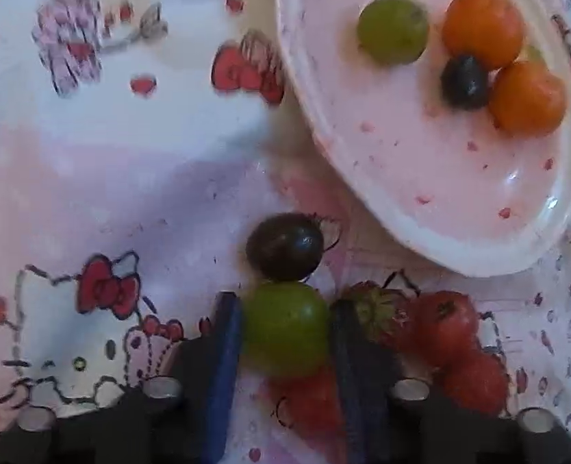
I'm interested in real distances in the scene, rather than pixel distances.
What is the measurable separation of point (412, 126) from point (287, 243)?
0.09m

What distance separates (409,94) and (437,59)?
3.0cm

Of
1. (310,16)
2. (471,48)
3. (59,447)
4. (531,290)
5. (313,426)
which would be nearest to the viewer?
(59,447)

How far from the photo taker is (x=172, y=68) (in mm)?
132

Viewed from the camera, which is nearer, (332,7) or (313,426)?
(313,426)

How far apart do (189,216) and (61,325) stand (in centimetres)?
5.2

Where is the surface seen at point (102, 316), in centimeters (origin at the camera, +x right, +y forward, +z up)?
(-5.5, 11.8, -2.6)

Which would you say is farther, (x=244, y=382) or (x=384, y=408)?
(x=244, y=382)

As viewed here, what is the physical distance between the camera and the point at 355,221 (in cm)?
15.9

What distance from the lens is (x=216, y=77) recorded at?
5.31 inches

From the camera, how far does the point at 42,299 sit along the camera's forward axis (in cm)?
10.4

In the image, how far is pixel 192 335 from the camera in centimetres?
13.1

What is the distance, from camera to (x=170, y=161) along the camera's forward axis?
12.1cm

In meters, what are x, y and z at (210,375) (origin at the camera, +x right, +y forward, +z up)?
(-0.016, 0.084, -0.030)

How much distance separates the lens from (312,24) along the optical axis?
0.506ft

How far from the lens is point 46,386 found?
4.26 inches

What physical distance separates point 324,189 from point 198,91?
0.06 metres
